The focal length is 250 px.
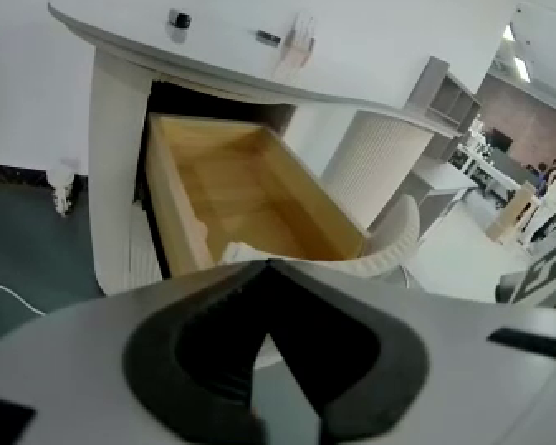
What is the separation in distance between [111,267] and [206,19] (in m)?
0.738

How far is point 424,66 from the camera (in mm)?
1081

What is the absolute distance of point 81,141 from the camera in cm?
68.8

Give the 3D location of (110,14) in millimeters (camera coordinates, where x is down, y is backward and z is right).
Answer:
(-233, -188, -204)

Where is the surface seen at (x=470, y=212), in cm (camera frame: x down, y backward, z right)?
(1.9, -322.9, 278.2)

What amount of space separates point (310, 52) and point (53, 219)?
1116 mm

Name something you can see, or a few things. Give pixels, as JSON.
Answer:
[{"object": "drawer", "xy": [245, 199]}]

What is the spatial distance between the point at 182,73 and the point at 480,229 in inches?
156.10

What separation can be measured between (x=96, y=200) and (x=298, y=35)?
0.786 metres

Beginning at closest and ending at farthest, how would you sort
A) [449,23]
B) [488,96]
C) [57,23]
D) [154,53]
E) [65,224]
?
[154,53] → [57,23] → [65,224] → [449,23] → [488,96]

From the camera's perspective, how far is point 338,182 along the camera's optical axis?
88.7cm

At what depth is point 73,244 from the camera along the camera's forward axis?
2.371 ft

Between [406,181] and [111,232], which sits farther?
[406,181]

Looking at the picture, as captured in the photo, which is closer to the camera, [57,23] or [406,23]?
[57,23]

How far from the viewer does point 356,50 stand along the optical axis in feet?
2.777

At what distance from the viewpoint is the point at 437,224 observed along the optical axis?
1.993 meters

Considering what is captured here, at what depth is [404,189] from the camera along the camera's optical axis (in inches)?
51.94

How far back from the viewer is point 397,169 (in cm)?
79.9
